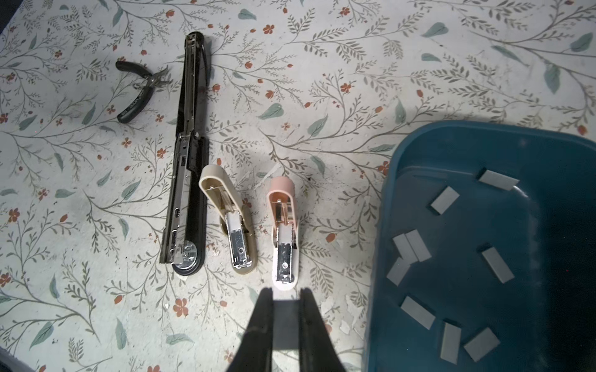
Is it true that the staples is anywhere but the right half of the image?
No.
If the gripper moved sideways into the staples, which side of the gripper, right or left, would lead into the contact, as the camera sees it?
Right.
